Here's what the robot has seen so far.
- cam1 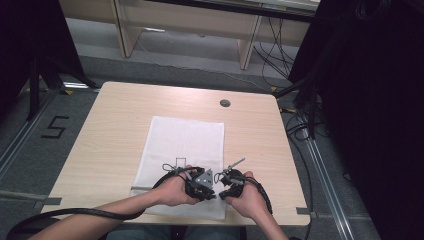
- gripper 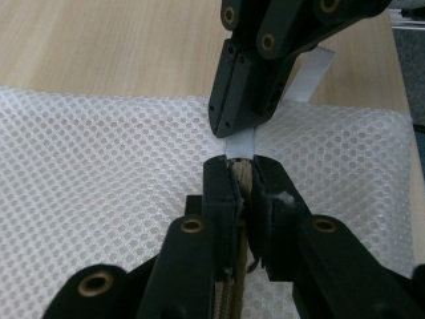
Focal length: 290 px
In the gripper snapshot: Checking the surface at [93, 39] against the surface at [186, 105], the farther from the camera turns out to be the surface at [93, 39].
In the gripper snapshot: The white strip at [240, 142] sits 4.9 inches from the camera.
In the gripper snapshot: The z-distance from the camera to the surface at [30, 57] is 6.3 inches.
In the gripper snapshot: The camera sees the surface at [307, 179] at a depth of 4.4 inches.
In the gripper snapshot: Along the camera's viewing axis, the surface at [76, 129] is 5.3 inches out.
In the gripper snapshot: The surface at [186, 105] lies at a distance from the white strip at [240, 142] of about 1.3 inches.
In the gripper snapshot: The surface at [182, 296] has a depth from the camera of 2.0 inches.
